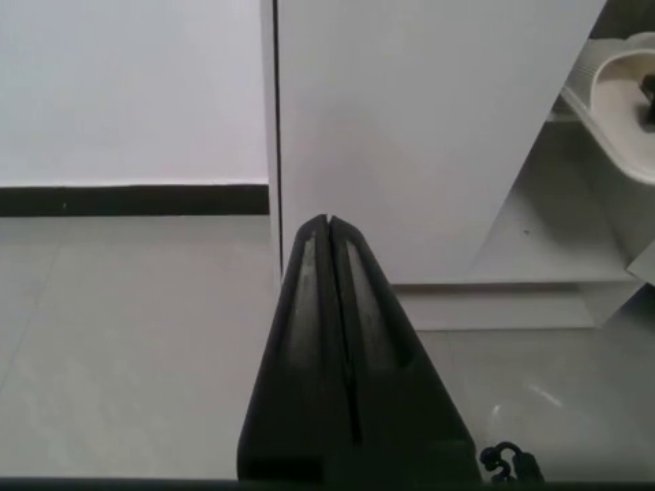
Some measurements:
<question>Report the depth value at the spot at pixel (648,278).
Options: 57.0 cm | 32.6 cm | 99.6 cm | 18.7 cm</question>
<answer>57.0 cm</answer>
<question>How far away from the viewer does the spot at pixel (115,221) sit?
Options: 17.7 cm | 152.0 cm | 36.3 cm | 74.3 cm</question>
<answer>74.3 cm</answer>
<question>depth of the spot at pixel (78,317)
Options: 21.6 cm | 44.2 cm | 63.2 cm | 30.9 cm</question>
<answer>63.2 cm</answer>
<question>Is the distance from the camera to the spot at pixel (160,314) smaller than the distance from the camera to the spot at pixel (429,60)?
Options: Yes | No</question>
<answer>No</answer>
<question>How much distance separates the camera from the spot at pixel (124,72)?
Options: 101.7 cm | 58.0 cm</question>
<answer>58.0 cm</answer>
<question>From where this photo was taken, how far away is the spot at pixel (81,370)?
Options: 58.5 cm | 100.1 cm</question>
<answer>58.5 cm</answer>
